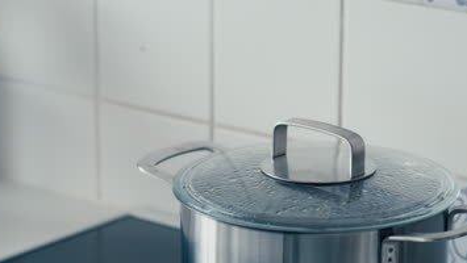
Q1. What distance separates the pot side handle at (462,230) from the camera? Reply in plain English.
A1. Along the camera's viewing axis, the pot side handle at (462,230) is 56.0 in out.

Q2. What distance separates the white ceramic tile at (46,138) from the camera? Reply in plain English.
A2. Along the camera's viewing axis, the white ceramic tile at (46,138) is 79.1 in out.

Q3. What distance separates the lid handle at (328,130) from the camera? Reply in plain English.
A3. Along the camera's viewing axis, the lid handle at (328,130) is 58.0 in out.

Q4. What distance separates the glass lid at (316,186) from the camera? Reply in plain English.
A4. Along the camera's viewing axis, the glass lid at (316,186) is 57.9 in out.

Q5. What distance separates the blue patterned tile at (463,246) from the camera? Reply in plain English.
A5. Along the camera's viewing axis, the blue patterned tile at (463,246) is 66.3 in out.

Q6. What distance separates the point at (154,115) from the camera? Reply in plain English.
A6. Along the camera's viewing axis, the point at (154,115) is 74.5 in out.

